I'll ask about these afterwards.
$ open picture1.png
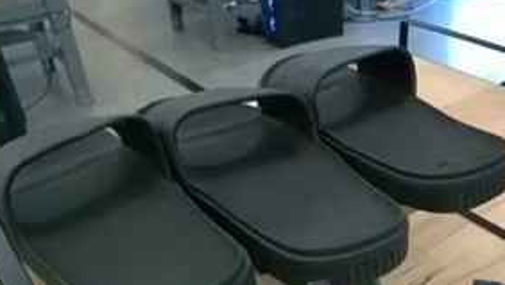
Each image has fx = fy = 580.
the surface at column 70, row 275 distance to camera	10.9 inches
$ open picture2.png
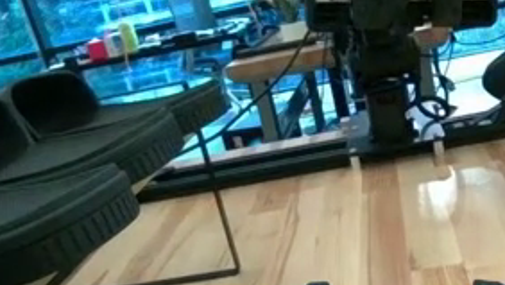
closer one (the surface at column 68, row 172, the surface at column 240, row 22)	the surface at column 68, row 172
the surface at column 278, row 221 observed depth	25.4 inches
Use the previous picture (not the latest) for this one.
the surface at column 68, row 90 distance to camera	128.2 inches
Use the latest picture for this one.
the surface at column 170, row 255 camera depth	24.8 inches
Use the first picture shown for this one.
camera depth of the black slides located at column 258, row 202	12.4 inches
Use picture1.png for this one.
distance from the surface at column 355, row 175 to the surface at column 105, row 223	5.4 inches
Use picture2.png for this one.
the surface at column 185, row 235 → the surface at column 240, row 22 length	145.1 inches
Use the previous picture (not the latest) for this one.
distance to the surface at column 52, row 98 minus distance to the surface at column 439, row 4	-28.8 inches
